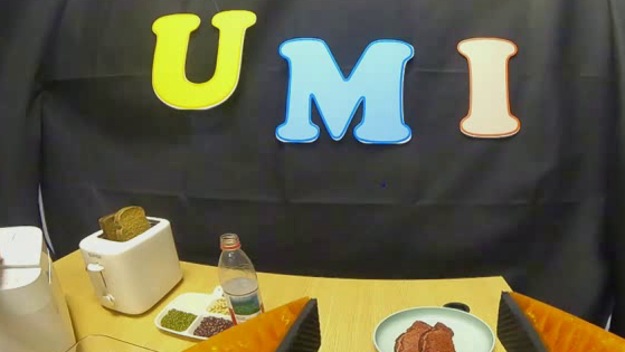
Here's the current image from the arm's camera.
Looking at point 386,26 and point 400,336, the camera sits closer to point 400,336.
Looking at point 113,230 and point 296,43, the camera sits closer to point 113,230.
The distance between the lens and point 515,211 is 83.2 cm.
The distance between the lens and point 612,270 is 64.3 cm.
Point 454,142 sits 85.5 cm from the camera.
